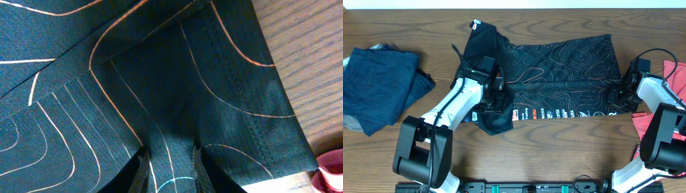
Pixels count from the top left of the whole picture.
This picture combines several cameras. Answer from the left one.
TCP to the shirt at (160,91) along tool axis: 0.5 cm
